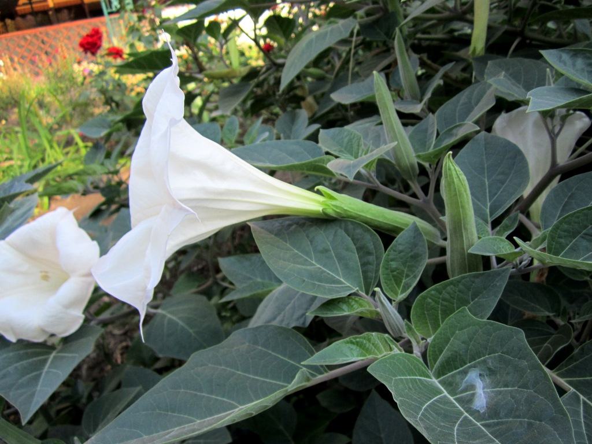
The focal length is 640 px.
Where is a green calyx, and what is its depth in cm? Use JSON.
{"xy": [374, 215], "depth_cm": 35.5}
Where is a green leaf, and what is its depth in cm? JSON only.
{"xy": [320, 254], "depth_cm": 34.2}
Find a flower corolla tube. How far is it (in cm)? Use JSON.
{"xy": [203, 198], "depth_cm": 34.2}
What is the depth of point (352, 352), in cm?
30.5
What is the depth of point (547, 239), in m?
0.303
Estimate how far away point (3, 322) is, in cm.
41.1
